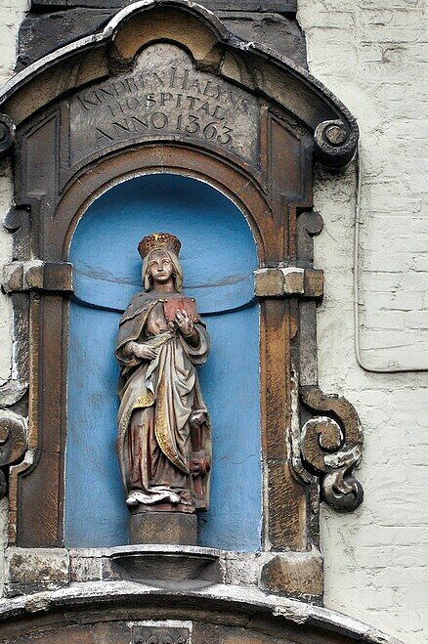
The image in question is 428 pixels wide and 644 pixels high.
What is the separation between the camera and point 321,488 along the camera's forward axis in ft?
41.6

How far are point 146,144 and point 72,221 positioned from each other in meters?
0.49

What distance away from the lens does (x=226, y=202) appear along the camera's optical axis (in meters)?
13.5

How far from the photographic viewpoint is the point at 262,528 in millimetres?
12671

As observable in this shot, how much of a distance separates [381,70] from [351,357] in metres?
1.38

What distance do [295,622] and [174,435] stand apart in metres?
0.92

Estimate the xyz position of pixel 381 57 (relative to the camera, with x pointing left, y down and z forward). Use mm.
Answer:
(-719, -1137, 13646)

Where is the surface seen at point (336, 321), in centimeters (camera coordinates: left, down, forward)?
(-51, 0, 1308)

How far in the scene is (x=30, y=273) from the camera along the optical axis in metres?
12.9

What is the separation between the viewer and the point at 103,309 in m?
13.4

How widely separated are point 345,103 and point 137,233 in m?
1.05

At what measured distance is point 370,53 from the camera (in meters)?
13.6

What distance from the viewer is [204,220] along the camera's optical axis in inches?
539

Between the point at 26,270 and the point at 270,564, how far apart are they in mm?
1596

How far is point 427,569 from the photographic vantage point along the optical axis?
41.3 ft

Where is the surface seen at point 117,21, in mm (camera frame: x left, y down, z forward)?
(399, -1246, 13153)

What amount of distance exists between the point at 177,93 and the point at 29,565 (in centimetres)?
229

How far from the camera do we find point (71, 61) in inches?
520
